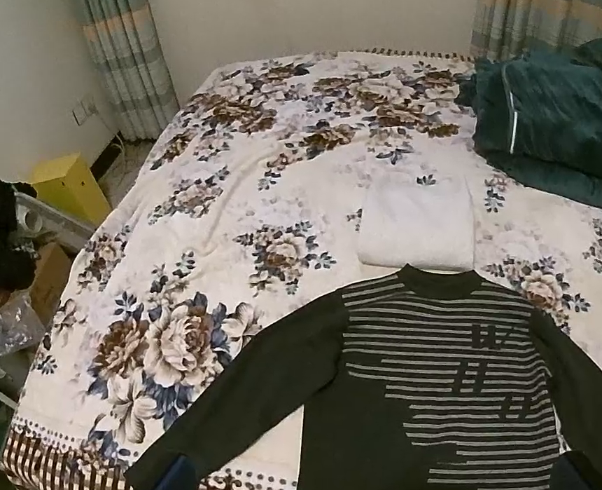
the floral bed at [243, 243] camera depth (centimetres):
99.0
pixel [533, 238] z distance from camera (centimetres):
89.9
